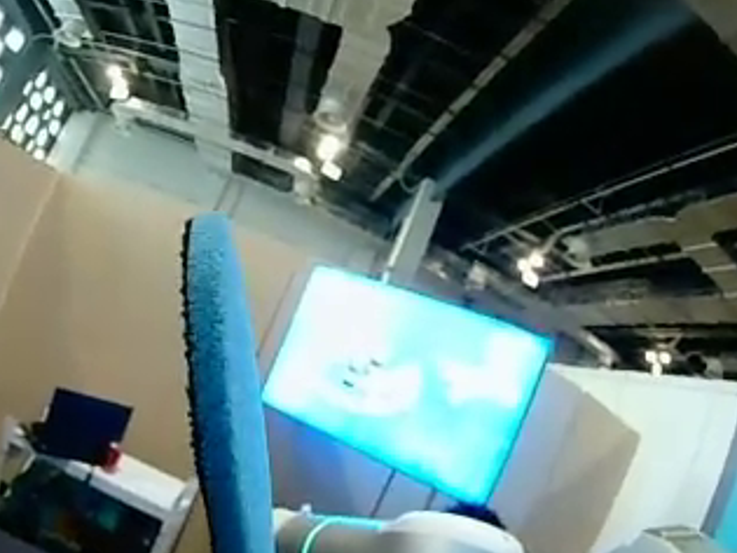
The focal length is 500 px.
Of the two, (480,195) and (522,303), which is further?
(522,303)

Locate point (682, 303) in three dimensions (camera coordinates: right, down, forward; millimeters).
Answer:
(4151, 78, 5582)

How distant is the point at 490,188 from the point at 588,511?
4.58m

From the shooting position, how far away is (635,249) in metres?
5.87

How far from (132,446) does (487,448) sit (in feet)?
5.46

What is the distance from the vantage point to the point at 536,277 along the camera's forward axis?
289.61 inches

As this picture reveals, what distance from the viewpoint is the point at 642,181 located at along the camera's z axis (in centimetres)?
473.6

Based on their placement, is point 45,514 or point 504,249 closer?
point 45,514

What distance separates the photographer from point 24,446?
4.716ft

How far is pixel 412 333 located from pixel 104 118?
7.34 m

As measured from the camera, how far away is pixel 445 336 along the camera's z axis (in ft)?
5.96

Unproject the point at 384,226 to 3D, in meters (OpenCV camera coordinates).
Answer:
(0.270, -0.794, 7.785)

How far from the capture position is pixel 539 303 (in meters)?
7.90

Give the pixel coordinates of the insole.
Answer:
[230,497]

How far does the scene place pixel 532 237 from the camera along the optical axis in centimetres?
681.2

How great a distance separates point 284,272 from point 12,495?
5.277 feet

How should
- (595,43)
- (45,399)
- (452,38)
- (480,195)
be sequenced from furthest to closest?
(480,195) > (452,38) > (595,43) > (45,399)

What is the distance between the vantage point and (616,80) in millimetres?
3705
